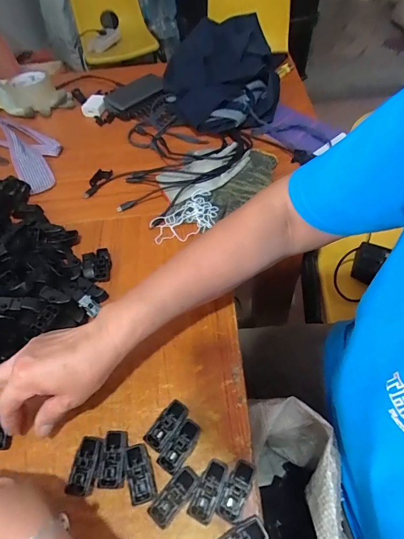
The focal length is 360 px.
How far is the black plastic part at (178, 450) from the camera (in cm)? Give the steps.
Edges: (197, 424), (163, 469)
Physical span: about 5.6 cm
Span in the image = sqrt((197 - 163)^2 + (469 - 424)^2) = 56 px
Depth = focal length * physical span / span in the image = 360 * 5.6 / 56 = 36.0 cm
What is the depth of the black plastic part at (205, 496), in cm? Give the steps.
Edges: (217, 460), (197, 521)
Physical span: about 6.0 cm
Span in the image = sqrt((217 - 197)^2 + (521 - 460)^2) = 64 px
Depth = focal length * physical span / span in the image = 360 * 6.0 / 64 = 33.8 cm
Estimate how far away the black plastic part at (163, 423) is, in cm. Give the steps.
Edges: (183, 403), (150, 447)
Physical span: about 5.5 cm
Span in the image = sqrt((183 - 150)^2 + (447 - 403)^2) = 55 px
Depth = focal length * physical span / span in the image = 360 * 5.5 / 55 = 36.0 cm
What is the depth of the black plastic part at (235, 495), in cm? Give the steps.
Edges: (247, 462), (224, 519)
Physical span: about 5.8 cm
Span in the image = sqrt((247 - 224)^2 + (519 - 462)^2) = 61 px
Depth = focal length * physical span / span in the image = 360 * 5.8 / 61 = 34.2 cm
